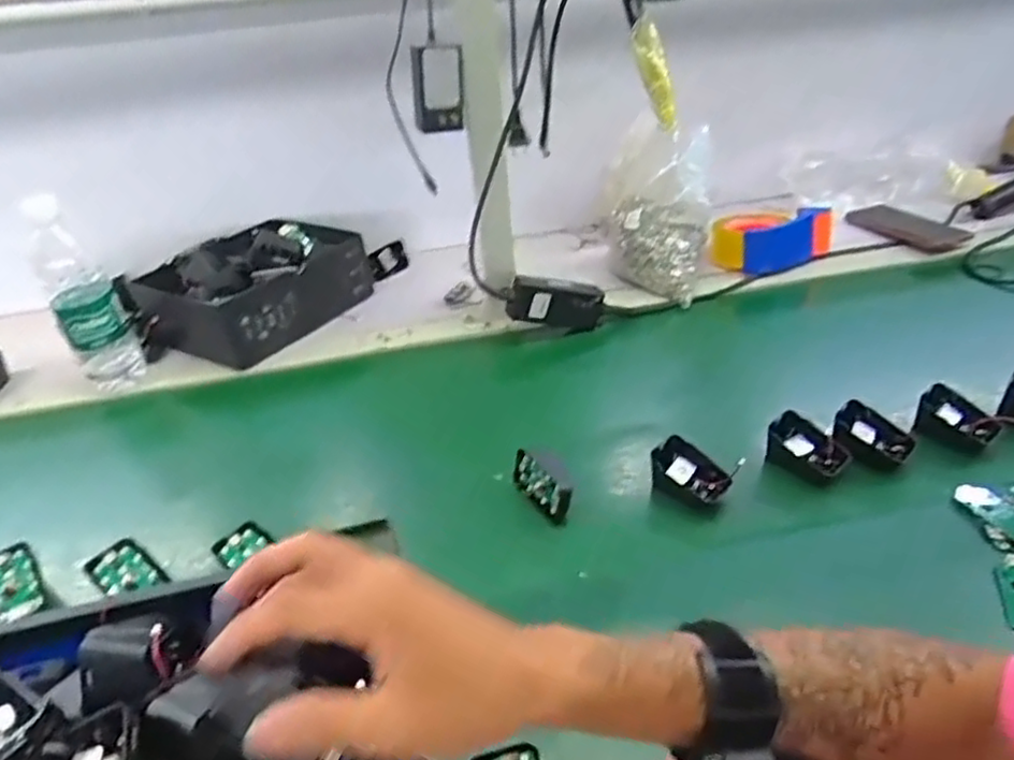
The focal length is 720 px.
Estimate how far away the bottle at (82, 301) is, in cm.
82.0
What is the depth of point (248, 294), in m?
0.900
